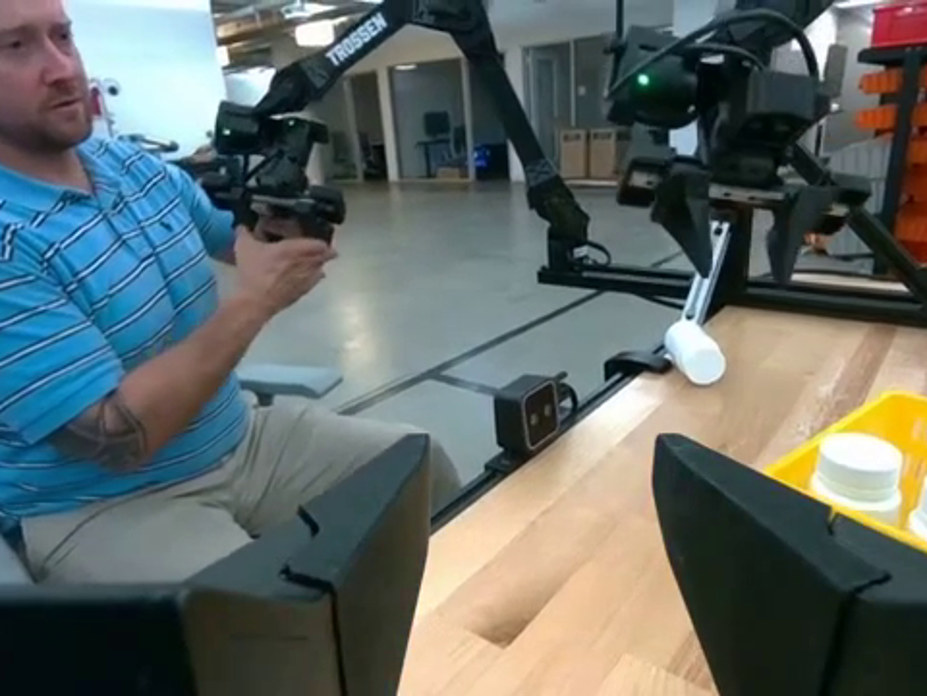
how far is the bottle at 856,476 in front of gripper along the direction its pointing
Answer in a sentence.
Along the gripper's pointing direction, the bottle at 856,476 lies ahead of the fingertips by 161 mm.
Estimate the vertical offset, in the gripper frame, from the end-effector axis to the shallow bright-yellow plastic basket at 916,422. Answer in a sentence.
For the arm to point straight at the shallow bright-yellow plastic basket at 916,422, its up/down shift in gripper coordinates is 122 mm down.
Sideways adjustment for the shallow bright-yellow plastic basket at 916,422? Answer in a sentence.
Measured sideways from the fingers, the position of the shallow bright-yellow plastic basket is 261 mm right.
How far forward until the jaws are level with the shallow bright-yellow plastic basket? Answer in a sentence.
Measured along the approach axis, the fingertips are short of the shallow bright-yellow plastic basket by 251 mm.
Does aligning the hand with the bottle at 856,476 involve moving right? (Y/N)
Y.
